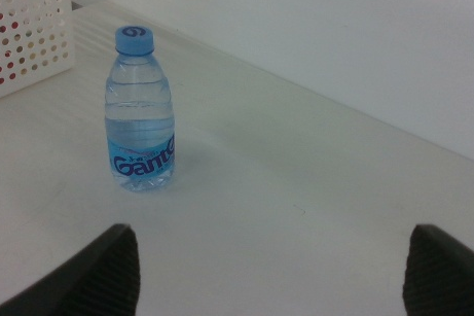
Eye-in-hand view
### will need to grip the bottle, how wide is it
5.9 cm

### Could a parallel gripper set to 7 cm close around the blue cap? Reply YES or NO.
YES

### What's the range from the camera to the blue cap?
38.3 cm

